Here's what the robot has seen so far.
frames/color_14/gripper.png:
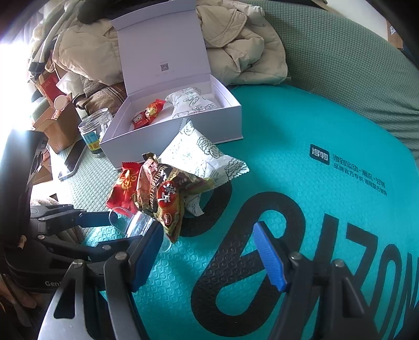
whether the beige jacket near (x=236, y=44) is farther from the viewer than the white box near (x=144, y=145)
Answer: yes
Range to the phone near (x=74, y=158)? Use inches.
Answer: Its depth is about 11.6 in.
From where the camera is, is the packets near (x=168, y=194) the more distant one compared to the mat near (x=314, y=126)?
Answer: no
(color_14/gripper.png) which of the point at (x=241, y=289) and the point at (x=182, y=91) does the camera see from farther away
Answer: The point at (x=182, y=91) is further away.
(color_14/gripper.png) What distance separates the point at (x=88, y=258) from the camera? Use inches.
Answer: Maybe 3.4 in.
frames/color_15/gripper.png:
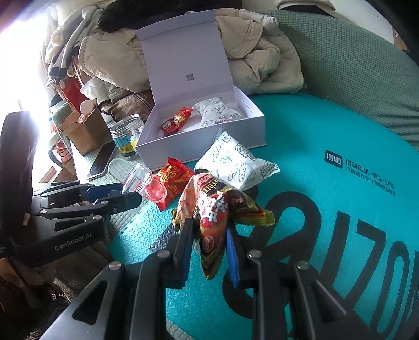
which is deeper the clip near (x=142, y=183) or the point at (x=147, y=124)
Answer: The point at (x=147, y=124) sits farther back.
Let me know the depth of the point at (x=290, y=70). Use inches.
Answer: It's 14.5 in away.
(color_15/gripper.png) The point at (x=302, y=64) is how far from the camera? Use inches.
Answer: It's about 14.5 in away.
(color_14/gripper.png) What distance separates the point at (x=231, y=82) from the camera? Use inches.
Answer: Around 15.1 in.
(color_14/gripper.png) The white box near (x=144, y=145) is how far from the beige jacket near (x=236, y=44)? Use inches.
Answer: Straight line: 15.3 in.
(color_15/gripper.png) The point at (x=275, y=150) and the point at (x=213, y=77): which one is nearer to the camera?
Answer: It looks like the point at (x=275, y=150) is nearer.
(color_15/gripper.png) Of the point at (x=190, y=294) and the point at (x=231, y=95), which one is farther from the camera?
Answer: I think the point at (x=231, y=95).
